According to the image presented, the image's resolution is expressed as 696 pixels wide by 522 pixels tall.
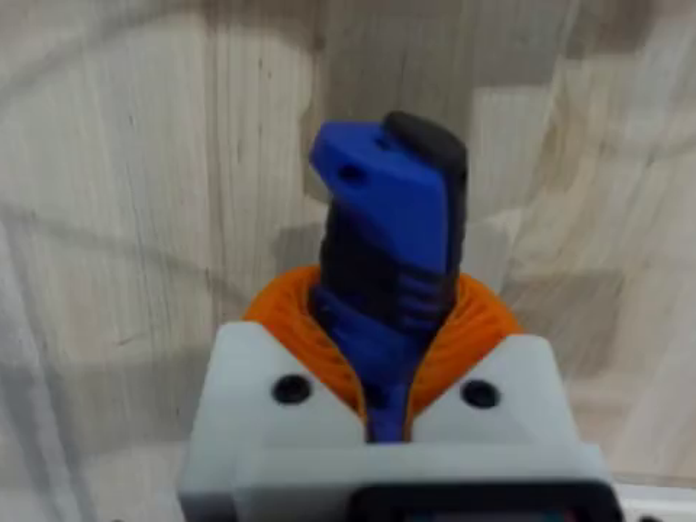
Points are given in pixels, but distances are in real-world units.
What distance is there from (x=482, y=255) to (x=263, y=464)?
0.16 metres

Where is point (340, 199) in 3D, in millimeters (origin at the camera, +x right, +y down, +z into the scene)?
(-2, -18, 156)

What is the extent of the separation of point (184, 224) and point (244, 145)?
4.7cm

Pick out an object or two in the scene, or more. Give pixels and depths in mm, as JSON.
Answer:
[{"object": "screwdriver", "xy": [389, 218], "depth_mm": 154}]

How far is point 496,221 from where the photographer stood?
0.774 ft

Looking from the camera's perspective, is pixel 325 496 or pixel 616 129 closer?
pixel 325 496

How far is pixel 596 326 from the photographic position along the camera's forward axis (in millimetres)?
263

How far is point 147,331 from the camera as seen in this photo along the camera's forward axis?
27.2cm

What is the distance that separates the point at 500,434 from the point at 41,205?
21.4 cm

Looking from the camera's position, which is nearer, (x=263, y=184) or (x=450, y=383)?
(x=450, y=383)

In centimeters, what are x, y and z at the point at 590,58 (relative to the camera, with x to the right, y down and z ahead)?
(9.4, -7.9, 20.1)

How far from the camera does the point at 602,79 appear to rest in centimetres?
20.4

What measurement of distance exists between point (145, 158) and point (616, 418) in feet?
0.92

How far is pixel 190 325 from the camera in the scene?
0.27m

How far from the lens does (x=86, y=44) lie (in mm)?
205

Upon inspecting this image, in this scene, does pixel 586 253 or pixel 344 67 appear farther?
pixel 586 253

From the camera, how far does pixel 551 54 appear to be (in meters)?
0.20

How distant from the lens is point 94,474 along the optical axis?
1.071 feet
